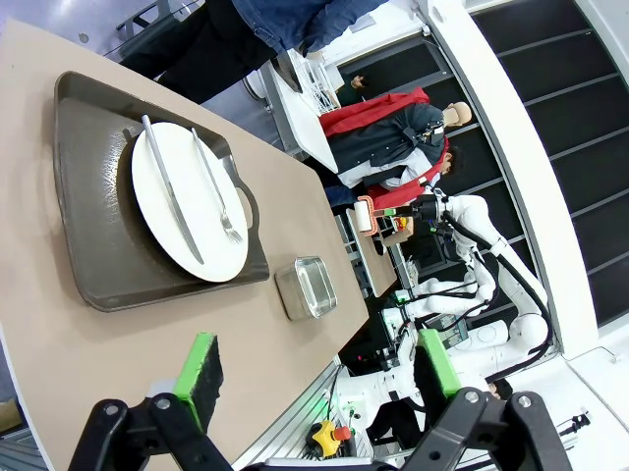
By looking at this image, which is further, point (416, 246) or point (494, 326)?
point (416, 246)

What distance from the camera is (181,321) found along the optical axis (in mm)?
421

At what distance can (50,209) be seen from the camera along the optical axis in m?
0.29

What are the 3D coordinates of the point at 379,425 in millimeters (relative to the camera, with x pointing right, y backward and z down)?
(471, -2290, 1317)

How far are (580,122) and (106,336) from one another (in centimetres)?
534.4

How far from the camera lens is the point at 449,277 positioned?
464.5 centimetres

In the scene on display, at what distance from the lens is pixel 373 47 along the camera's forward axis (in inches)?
193.79

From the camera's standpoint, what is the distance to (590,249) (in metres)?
3.66

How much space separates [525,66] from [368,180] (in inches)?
146.91

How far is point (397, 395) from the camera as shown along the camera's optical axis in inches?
41.55

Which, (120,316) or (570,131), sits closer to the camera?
(120,316)

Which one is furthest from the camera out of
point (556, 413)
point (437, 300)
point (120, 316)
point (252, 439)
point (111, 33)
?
point (556, 413)

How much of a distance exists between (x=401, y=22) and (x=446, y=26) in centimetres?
71.8

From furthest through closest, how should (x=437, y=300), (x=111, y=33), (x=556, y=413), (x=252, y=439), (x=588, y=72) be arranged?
1. (x=588, y=72)
2. (x=556, y=413)
3. (x=437, y=300)
4. (x=111, y=33)
5. (x=252, y=439)

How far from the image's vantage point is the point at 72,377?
0.25m

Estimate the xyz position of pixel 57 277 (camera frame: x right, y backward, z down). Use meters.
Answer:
(-0.243, -0.277, 0.034)

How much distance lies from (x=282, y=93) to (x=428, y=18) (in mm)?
4540

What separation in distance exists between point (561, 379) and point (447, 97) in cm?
409.4

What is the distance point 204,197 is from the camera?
0.55m

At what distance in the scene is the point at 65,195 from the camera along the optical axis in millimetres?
308

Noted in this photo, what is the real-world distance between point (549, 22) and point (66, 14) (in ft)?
18.87

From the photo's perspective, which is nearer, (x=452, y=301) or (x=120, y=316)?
(x=120, y=316)

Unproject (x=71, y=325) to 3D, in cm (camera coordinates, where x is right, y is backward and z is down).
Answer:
(-22.7, -27.4, 7.9)
